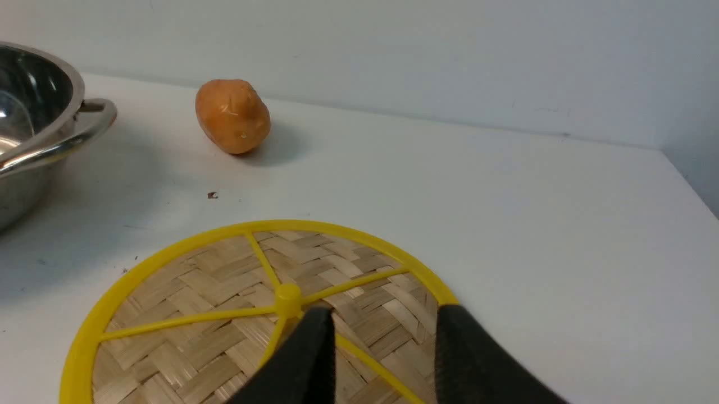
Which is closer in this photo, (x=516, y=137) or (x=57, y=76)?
(x=57, y=76)

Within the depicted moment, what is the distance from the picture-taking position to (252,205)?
0.422m

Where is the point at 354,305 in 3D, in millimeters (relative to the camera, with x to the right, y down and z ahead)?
(-9, 54, 294)

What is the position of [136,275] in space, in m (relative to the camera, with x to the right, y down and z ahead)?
(-0.145, 0.040, 0.318)

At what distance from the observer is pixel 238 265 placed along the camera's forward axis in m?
0.320

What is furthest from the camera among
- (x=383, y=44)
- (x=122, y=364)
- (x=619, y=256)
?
(x=383, y=44)

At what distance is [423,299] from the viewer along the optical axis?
32.3 cm

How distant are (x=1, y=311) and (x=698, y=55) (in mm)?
645

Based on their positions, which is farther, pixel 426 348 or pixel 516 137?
pixel 516 137

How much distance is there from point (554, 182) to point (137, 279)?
1.260 feet

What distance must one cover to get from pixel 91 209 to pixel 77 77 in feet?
0.353

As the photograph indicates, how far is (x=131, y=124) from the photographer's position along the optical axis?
51.6cm

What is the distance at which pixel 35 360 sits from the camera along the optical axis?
27.9 cm

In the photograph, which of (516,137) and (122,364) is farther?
(516,137)

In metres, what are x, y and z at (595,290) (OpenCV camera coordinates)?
(0.164, 0.058, 0.374)

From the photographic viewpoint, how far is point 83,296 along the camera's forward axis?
12.65 inches

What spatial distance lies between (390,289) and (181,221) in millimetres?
180

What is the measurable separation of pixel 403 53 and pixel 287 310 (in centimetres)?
37.8

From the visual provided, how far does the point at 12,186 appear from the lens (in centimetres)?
32.4

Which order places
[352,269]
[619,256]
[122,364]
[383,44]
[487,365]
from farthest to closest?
[383,44]
[619,256]
[352,269]
[122,364]
[487,365]

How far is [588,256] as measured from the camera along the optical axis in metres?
0.410

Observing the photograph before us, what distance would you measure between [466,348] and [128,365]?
22.1 centimetres

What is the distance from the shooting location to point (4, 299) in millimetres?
313
